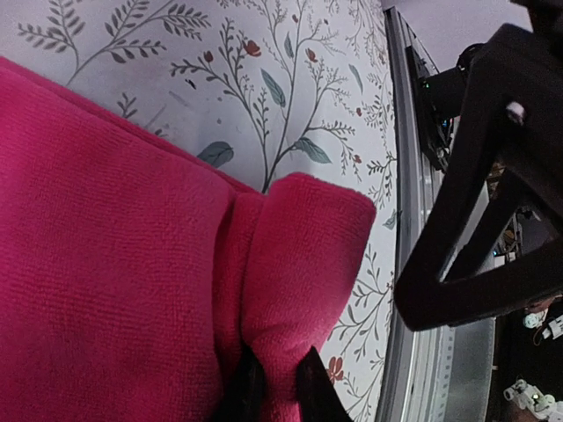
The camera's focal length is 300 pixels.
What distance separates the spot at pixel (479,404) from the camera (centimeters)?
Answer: 40.0
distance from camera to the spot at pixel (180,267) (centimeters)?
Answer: 7.8
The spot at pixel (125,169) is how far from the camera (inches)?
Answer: 3.1
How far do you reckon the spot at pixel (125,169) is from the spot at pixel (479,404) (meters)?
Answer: 0.667
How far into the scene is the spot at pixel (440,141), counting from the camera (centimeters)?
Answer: 33.1
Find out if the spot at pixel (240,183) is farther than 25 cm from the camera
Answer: No
